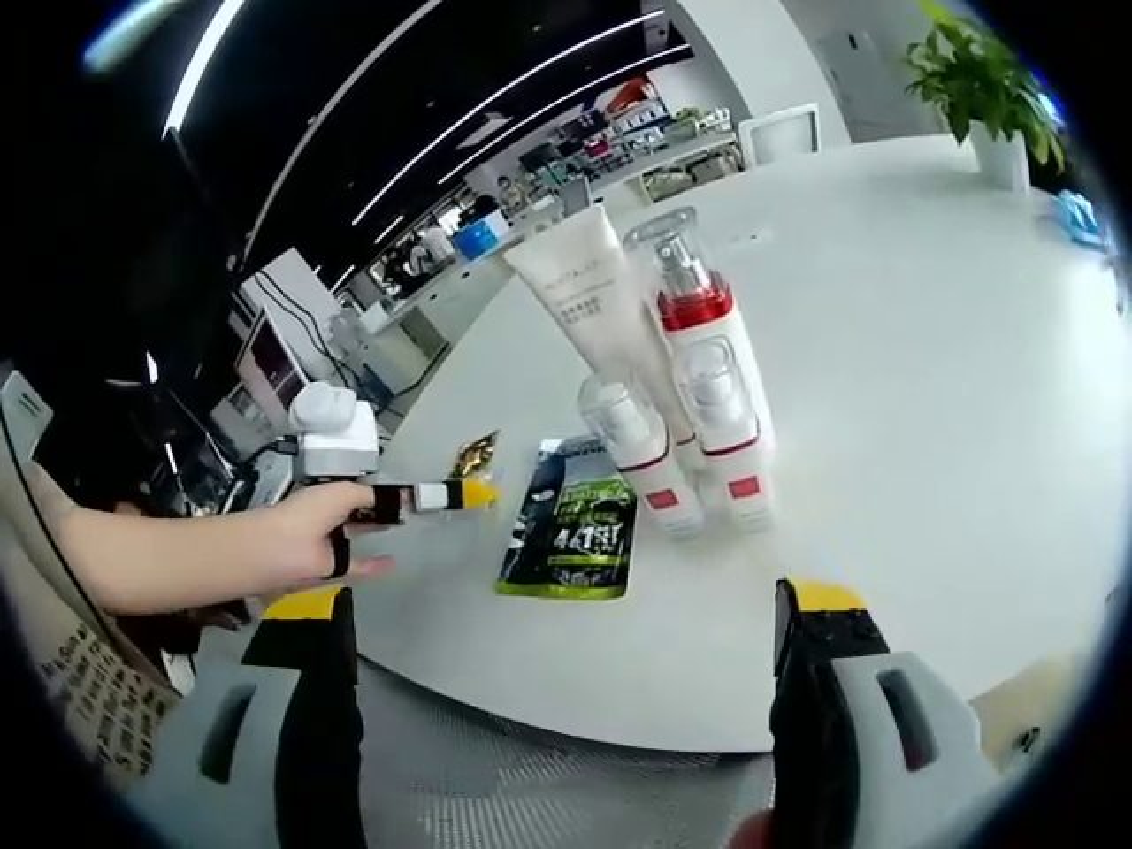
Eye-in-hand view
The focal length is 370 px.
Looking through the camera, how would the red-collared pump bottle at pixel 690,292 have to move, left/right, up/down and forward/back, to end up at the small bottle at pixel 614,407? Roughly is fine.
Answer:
Left by 38 millimeters, then down by 54 millimeters, then back by 0 millimeters
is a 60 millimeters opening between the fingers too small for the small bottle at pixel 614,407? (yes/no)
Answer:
No
